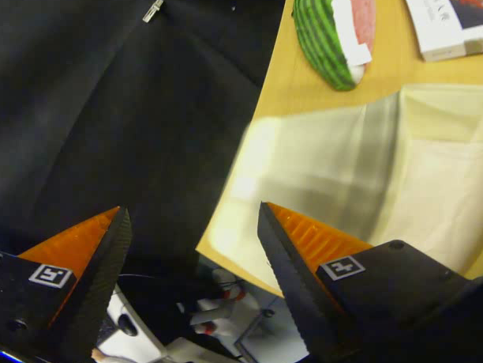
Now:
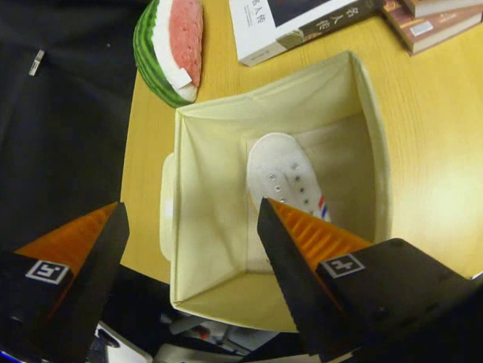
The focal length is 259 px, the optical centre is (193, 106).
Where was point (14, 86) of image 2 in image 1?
[121, 30]
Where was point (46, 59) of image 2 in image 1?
[163, 8]
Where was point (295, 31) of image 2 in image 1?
[481, 38]
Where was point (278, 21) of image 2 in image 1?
[463, 24]
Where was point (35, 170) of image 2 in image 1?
[123, 126]
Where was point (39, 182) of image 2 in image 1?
[122, 139]
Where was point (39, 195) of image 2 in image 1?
[118, 154]
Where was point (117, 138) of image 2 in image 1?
[220, 109]
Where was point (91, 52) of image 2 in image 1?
[217, 13]
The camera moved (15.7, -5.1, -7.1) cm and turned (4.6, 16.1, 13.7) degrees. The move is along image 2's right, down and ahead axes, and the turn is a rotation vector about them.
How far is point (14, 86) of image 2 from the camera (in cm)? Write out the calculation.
Same point in image 1: (121, 30)
Lens distortion: too large to triangulate
Depth by eye ≈ 80.2 cm
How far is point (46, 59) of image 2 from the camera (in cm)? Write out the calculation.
Same point in image 1: (163, 8)
Lens distortion: too large to triangulate
Depth by eye ≈ 91.7 cm
